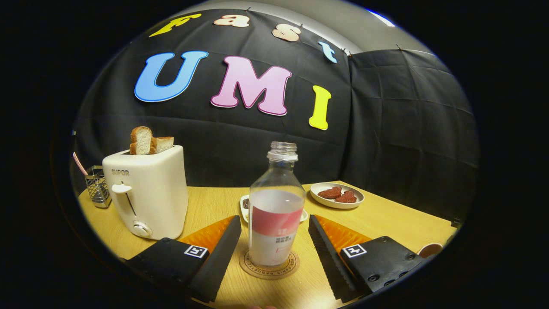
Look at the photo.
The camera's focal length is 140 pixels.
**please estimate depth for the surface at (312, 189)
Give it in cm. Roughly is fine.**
48 centimeters

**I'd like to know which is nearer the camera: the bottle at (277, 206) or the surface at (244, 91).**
the bottle at (277, 206)

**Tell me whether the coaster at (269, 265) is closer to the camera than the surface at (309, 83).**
yes

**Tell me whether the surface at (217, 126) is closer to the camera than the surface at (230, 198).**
no

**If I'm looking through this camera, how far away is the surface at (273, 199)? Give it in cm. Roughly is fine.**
12 centimeters

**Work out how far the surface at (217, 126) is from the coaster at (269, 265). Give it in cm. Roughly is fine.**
49 centimeters

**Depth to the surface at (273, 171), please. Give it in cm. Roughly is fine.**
14 centimeters

